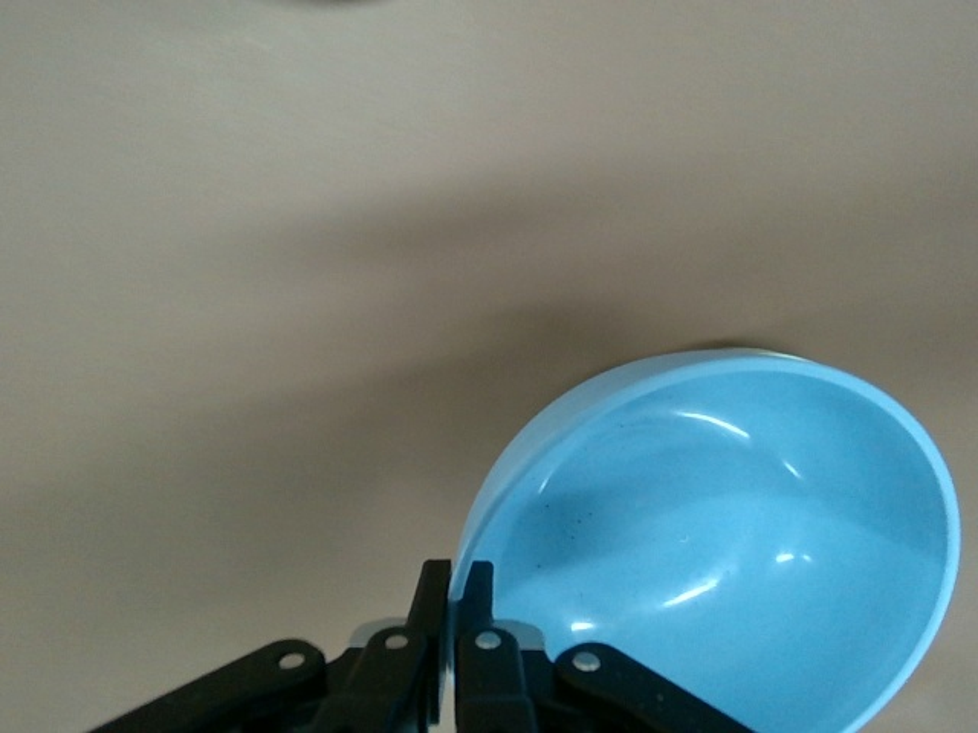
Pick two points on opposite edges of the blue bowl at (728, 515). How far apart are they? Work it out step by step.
True size ≈ 12.8 cm
Edge pixels: (508, 447), (947, 603)
Size in pixels = √((947 − 508)² + (603 − 447)²) = 466 px
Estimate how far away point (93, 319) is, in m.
0.295
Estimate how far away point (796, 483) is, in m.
0.183
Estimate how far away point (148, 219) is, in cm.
28.4
